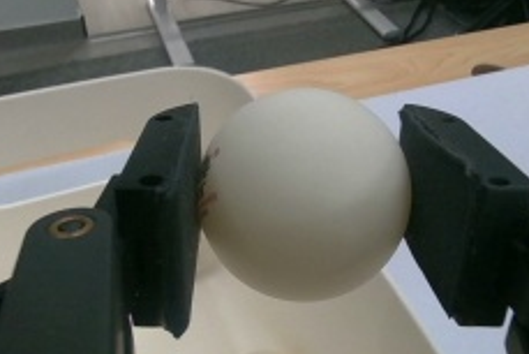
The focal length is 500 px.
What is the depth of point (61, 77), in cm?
161.6
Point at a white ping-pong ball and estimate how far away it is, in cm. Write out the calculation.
Pixel: (306, 181)
Edge pixels: (306, 89), (306, 299)
Span in pixels = 299 - 89 = 210 px
True span ~ 4.5 cm
Depth = focal length * true span / span in pixels = 500 * 4.5 / 210 = 10.7 cm
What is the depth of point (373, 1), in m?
2.138
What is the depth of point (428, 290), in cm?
33.6
